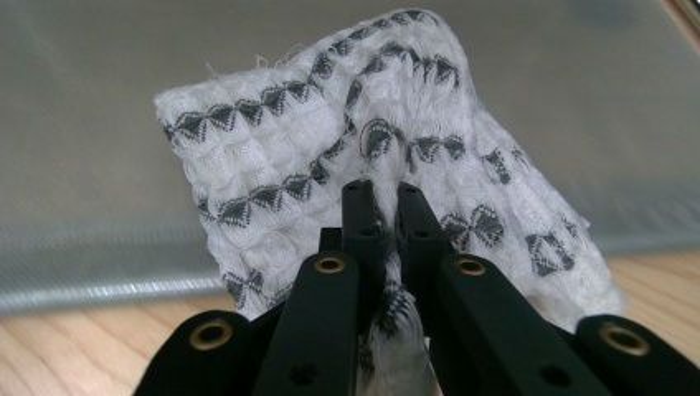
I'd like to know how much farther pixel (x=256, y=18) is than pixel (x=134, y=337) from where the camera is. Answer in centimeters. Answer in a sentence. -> Along the optical axis, pixel (x=256, y=18) is offset behind pixel (x=134, y=337) by 7.2 centimetres.
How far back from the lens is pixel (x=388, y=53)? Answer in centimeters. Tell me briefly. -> Along the camera's viewing axis, pixel (x=388, y=53) is 13.2 centimetres out.
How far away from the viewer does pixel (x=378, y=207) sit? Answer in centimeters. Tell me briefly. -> The image puts pixel (x=378, y=207) at a depth of 9.9 centimetres.
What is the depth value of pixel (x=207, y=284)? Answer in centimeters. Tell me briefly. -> Measured from the camera, pixel (x=207, y=284) is 11.9 centimetres away.
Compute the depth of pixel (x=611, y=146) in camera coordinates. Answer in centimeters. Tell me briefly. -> The depth of pixel (x=611, y=146) is 17.7 centimetres.
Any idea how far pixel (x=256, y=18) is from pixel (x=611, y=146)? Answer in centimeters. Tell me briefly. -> Pixel (x=256, y=18) and pixel (x=611, y=146) sit about 19.3 centimetres from each other.
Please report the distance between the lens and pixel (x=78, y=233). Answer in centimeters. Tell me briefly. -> Pixel (x=78, y=233) appears at a camera distance of 13.0 centimetres.
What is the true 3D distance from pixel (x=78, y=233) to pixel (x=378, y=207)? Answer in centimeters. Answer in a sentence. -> In the real scene, pixel (x=78, y=233) and pixel (x=378, y=207) are separated by 11.2 centimetres, point to point.
